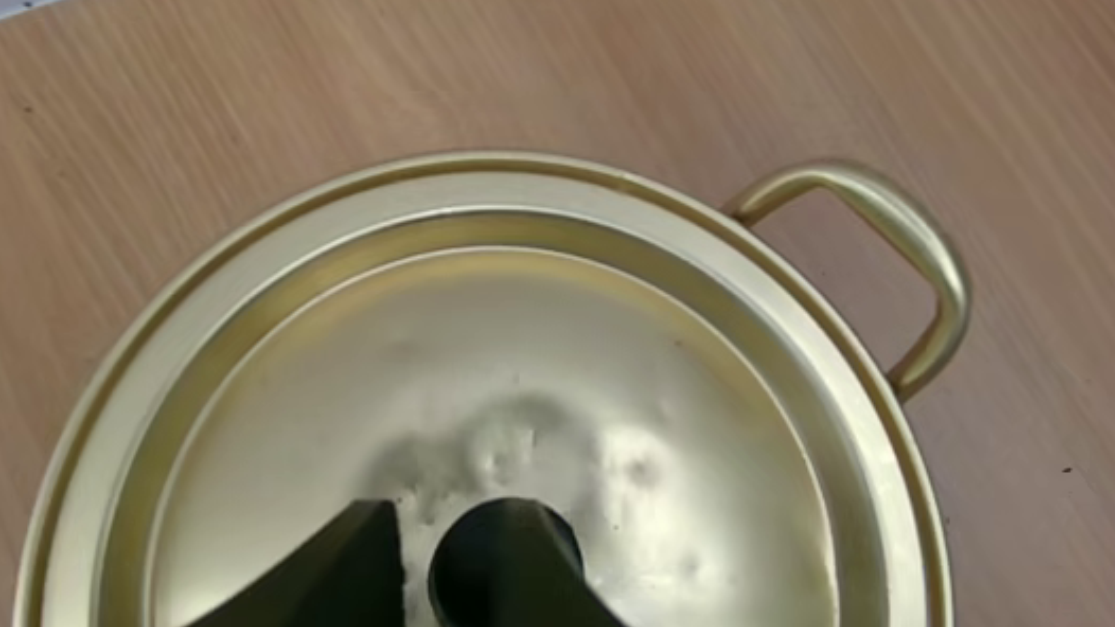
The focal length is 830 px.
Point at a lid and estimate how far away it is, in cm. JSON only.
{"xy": [446, 333], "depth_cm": 16.7}
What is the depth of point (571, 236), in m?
0.172
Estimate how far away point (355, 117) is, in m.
0.256
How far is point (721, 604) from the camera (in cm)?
15.6
